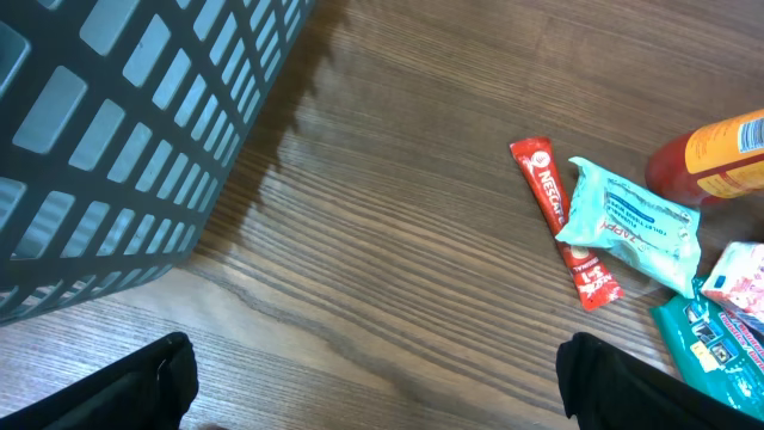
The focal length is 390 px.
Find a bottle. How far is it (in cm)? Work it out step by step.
Pixel: (707, 166)
Edge pixels: (699, 129), (720, 200)
Apparent size = sqrt((720 - 699)^2 + (200 - 129)^2) = 74 px
Actual size ≈ 5.9 cm
Depth = focal length * actual size / apparent size = 390 * 5.9 / 74 = 31.1 cm
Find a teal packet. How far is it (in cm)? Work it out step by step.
Pixel: (627, 221)
Edge pixels: (572, 199), (699, 256)
Apparent size = sqrt((699 - 572)^2 + (256 - 199)^2) = 139 px
Actual size ≈ 11.1 cm
Depth = focal length * actual size / apparent size = 390 * 11.1 / 139 = 31.1 cm
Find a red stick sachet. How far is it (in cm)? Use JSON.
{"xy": [598, 287], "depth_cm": 31.7}
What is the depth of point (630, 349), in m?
0.321
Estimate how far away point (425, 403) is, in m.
0.307
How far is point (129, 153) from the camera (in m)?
0.173
